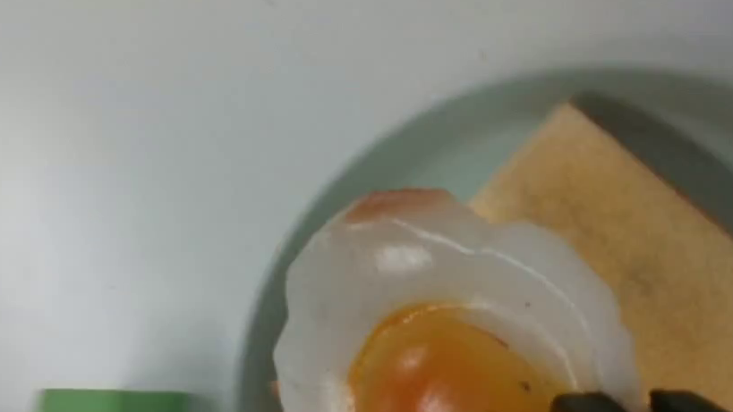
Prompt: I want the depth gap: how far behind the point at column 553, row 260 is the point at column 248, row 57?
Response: ~0.167 m.

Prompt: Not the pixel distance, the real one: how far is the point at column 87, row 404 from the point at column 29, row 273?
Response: ~0.091 m.

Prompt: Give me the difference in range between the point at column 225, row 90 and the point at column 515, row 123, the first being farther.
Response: ~0.054 m.

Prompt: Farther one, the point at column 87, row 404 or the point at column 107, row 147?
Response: The point at column 107, row 147.

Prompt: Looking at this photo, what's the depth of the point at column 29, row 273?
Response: ~0.304 m.

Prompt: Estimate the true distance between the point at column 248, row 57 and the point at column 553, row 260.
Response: ~0.190 m.

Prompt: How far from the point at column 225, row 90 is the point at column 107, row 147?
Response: ~0.054 m.

